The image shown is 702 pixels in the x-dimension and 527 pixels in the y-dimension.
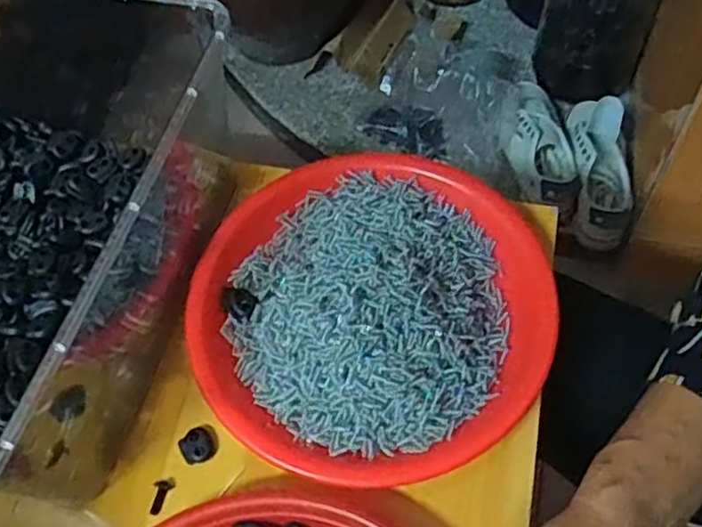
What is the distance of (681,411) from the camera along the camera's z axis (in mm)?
352

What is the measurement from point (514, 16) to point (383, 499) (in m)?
1.055

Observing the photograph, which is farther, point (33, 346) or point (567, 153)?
point (567, 153)

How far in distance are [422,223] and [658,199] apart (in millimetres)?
548

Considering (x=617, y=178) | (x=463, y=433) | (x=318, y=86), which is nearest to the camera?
(x=463, y=433)

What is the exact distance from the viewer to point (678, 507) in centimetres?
33.2

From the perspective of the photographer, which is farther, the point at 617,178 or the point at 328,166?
the point at 617,178

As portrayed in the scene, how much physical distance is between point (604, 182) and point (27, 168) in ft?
2.635

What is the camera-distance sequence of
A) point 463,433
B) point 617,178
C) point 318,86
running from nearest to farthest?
point 463,433 → point 617,178 → point 318,86

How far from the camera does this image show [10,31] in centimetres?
59.3

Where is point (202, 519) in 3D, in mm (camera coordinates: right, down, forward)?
(-81, 139, 392)

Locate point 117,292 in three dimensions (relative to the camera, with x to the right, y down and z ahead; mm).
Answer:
(-151, 19, 468)

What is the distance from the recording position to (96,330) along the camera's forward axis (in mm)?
433

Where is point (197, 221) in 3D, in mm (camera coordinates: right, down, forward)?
(-104, -29, 489)

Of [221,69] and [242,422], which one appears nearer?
[242,422]

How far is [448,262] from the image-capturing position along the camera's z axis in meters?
0.471

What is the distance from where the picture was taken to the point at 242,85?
122.1cm

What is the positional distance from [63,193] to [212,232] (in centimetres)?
11.9

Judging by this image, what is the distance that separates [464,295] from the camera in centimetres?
45.9

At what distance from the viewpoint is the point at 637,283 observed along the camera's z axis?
110.0cm

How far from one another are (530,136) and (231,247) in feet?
2.300

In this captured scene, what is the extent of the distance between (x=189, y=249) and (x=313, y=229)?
0.281 feet

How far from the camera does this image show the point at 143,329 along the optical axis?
44.1 centimetres
